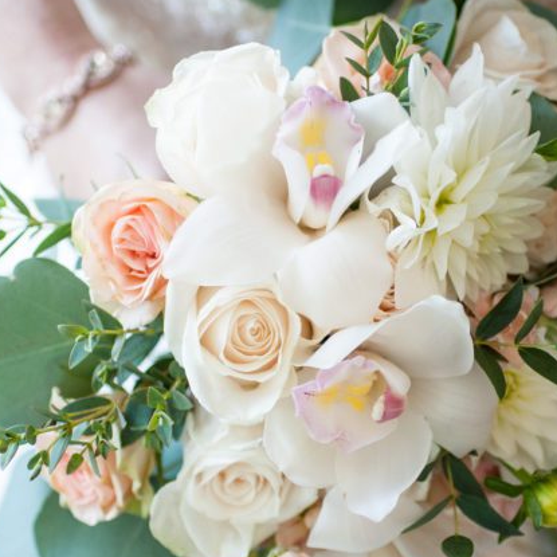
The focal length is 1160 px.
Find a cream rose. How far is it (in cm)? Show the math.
Pixel: (223, 495)
Endpoints: (177, 553), (263, 446)
Size in the image = √((263 − 177)² + (553 − 446)²) = 137 px
Physical size ≈ 5.1 cm
Depth = focal length × physical size / size in the image = 1160 × 5.1 / 137 = 43.2 cm
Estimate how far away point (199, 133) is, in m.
0.400
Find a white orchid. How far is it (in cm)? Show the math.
Pixel: (312, 199)
Endpoints: (247, 283), (399, 106)
Size in the image = √((399 − 247)² + (283 − 106)²) = 233 px
Physical size ≈ 7.9 cm
Depth = focal length × physical size / size in the image = 1160 × 7.9 / 233 = 39.3 cm
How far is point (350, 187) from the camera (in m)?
0.392
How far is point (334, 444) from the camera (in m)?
0.405
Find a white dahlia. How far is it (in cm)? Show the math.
Pixel: (467, 181)
Endpoints: (465, 298), (474, 50)
Size in the image = √((474 − 465)² + (298 − 50)²) = 248 px
Physical size ≈ 8.6 cm
Depth = focal length × physical size / size in the image = 1160 × 8.6 / 248 = 40.2 cm
